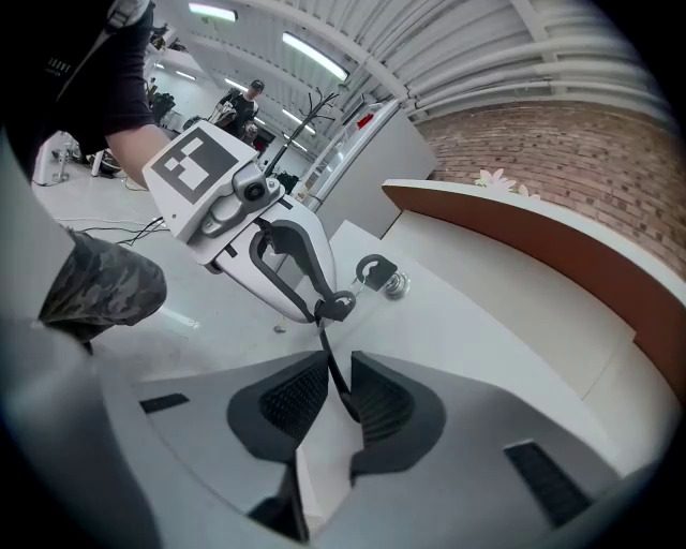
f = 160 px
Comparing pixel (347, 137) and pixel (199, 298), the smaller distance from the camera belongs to pixel (199, 298).
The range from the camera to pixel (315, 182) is 127.4 centimetres.
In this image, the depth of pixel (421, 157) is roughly 97.8 centimetres.
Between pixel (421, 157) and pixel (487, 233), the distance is 124.1 centimetres.
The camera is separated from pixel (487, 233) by 13.7 centimetres.
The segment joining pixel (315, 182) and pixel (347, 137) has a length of 128.7 centimetres.
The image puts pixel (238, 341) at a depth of 62.7 centimetres.
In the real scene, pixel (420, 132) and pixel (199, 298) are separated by 275.0 centimetres, point to point.
